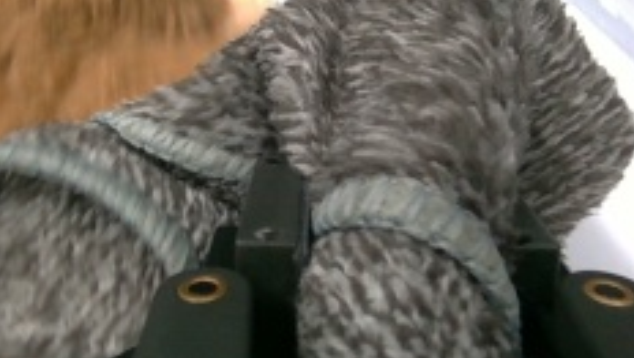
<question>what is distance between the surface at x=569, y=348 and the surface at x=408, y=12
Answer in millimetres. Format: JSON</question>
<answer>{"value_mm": 58}</answer>
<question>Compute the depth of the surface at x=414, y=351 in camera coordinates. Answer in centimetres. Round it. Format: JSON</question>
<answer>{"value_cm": 6}</answer>
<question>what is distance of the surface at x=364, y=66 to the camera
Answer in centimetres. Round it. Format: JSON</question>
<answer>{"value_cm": 10}</answer>
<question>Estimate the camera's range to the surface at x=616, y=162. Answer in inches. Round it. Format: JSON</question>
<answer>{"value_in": 4}</answer>
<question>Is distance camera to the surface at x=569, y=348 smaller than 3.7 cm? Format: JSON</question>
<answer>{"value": false}</answer>
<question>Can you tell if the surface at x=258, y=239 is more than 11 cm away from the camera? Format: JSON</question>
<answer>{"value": false}</answer>
